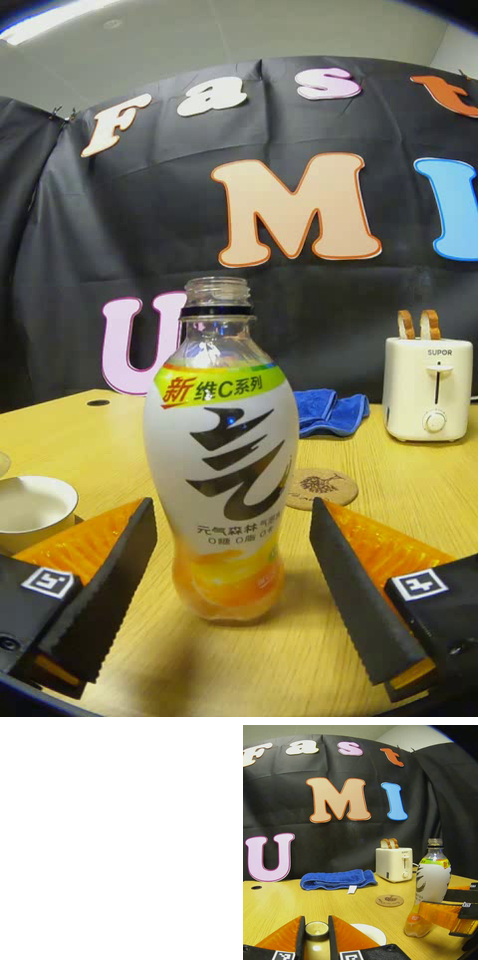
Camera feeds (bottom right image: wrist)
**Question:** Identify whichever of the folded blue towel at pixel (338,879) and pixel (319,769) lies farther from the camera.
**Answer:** pixel (319,769)

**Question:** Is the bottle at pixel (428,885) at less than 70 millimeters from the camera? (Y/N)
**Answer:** N

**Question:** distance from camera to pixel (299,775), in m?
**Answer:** 0.684

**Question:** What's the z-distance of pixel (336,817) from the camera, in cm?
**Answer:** 75.0

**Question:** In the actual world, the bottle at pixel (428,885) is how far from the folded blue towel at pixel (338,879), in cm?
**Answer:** 45.8

